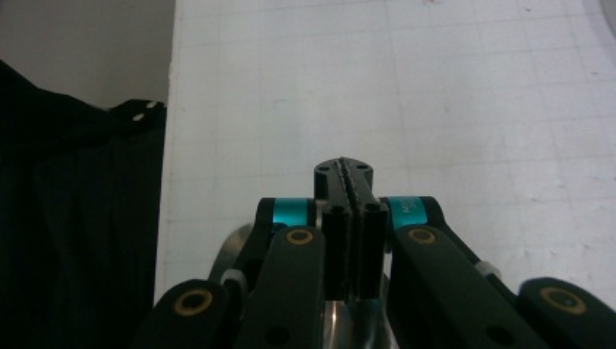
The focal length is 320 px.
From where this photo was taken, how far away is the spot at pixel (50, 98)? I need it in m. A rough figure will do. 0.36 m
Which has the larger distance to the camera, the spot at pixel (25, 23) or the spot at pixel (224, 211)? The spot at pixel (25, 23)
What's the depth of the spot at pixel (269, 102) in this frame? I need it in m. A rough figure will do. 0.16 m
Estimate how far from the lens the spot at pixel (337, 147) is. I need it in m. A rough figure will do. 0.15 m
